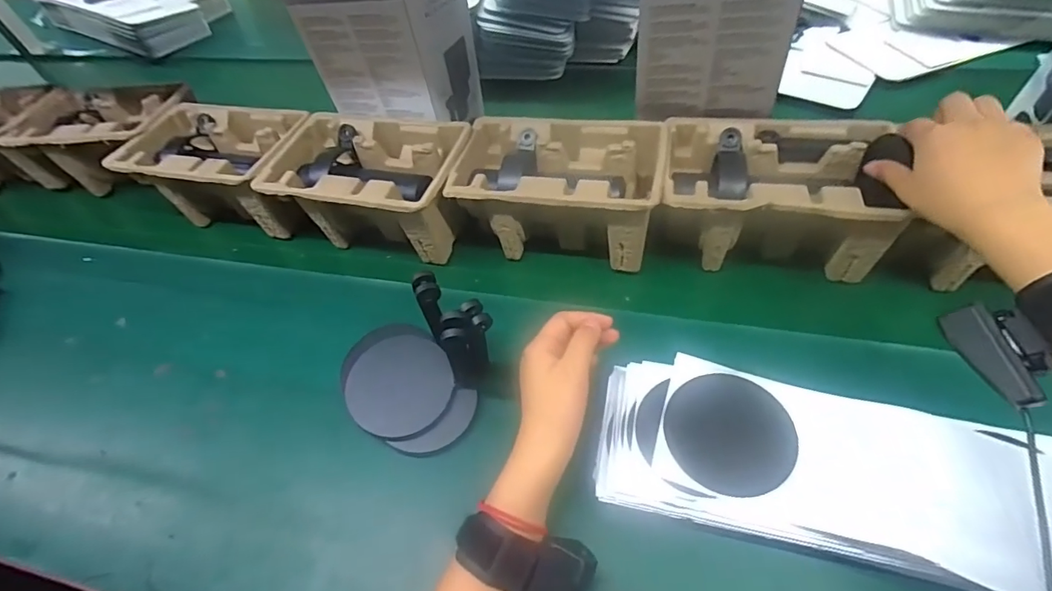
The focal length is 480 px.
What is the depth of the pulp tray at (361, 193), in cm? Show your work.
Opposite edges: (251, 186), (453, 201)
Actual size: about 24.8 cm
Size in pixels = sqrt((453 - 251)^2 + (201 - 186)^2) = 203 px
Depth = focal length * actual size / size in pixels = 480 * 24.8 / 203 = 58.6 cm
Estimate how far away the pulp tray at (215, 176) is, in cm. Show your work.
Opposite edges: (102, 165), (308, 114)
Actual size: about 28.3 cm
Size in pixels = sqrt((308 - 102)^2 + (165 - 114)^2) = 212 px
Depth = focal length * actual size / size in pixels = 480 * 28.3 / 212 = 64.1 cm
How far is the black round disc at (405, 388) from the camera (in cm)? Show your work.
Opposite edges: (398, 324), (398, 438)
Actual size: about 10.7 cm
Size in pixels = 438 - 324 = 114 px
Depth = focal length * actual size / size in pixels = 480 * 10.7 / 114 = 45.1 cm
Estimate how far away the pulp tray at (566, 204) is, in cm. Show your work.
Opposite edges: (442, 191), (662, 191)
Actual size: about 25.0 cm
Size in pixels = 662 - 442 = 220 px
Depth = focal length * actual size / size in pixels = 480 * 25.0 / 220 = 54.5 cm
